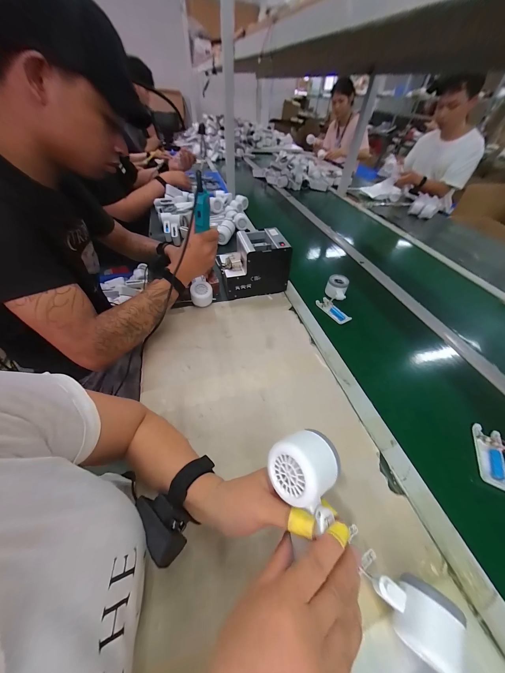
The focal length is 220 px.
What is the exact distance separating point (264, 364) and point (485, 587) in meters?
0.431

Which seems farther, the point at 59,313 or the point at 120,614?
the point at 59,313

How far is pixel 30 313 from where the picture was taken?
1.191 ft

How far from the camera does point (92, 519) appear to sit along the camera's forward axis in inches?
7.85

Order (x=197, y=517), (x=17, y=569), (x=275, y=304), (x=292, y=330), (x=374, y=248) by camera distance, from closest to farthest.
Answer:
(x=17, y=569)
(x=197, y=517)
(x=292, y=330)
(x=275, y=304)
(x=374, y=248)

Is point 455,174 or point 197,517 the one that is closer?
point 197,517

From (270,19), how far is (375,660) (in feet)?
3.665

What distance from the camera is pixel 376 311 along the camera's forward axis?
2.599 feet

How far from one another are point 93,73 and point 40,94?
0.278ft

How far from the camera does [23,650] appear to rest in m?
0.138

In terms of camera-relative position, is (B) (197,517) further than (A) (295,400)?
No

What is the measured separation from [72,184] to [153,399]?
63.3 centimetres

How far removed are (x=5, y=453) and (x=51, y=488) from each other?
4.7 cm

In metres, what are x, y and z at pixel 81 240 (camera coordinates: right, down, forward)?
(-0.402, -0.225, 0.524)

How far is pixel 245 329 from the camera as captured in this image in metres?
0.564

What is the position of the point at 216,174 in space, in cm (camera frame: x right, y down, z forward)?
(-20.8, -92.1, 127.3)

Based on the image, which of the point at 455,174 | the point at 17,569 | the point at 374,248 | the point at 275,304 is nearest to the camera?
the point at 17,569

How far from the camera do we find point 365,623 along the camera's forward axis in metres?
0.263

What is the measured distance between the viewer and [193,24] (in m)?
1.247

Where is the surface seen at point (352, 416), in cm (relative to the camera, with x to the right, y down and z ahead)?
(19.2, 15.3, 42.7)

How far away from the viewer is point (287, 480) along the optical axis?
0.714ft

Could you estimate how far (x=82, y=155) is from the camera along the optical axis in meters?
0.407

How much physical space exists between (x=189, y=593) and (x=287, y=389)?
0.313 m
